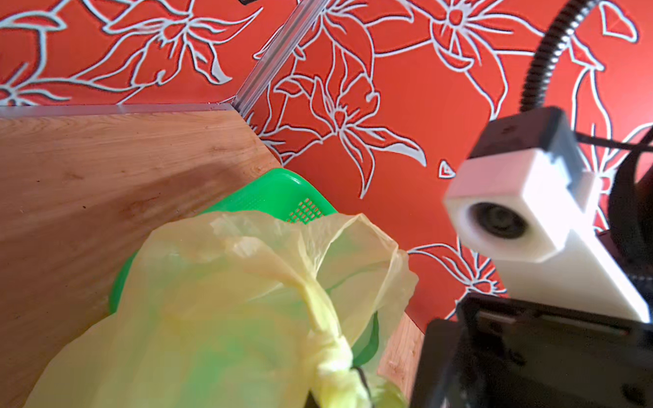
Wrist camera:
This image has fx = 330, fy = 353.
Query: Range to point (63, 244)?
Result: 13.9in.
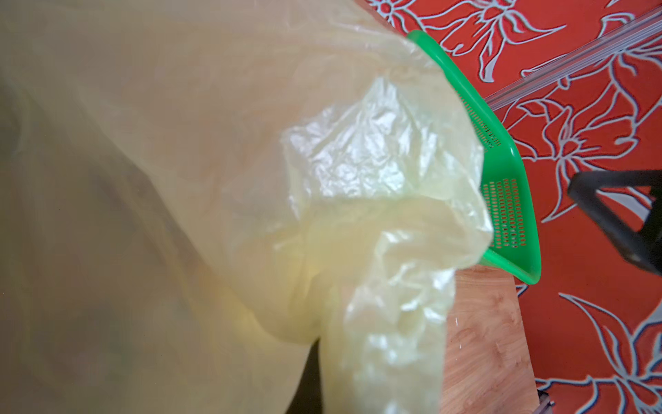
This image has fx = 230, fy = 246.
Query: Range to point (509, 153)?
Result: 17.7in.
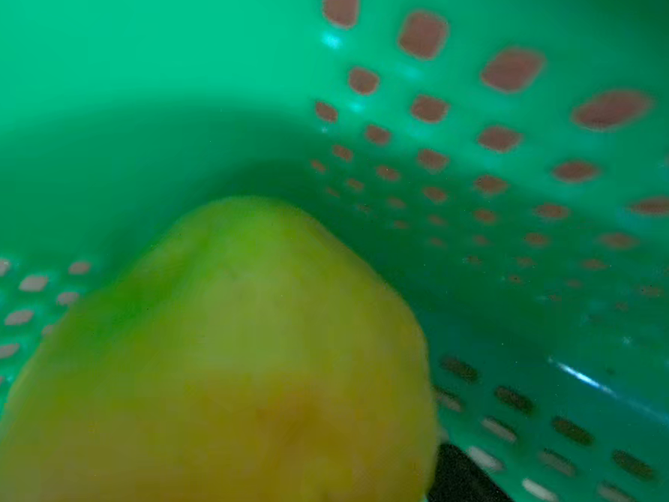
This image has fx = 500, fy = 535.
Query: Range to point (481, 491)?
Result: 3.7in.
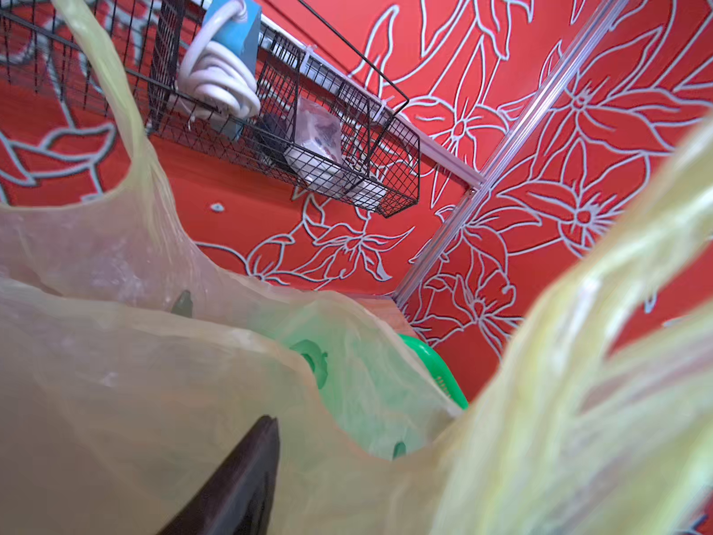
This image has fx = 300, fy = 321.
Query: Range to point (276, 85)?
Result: 15.8in.
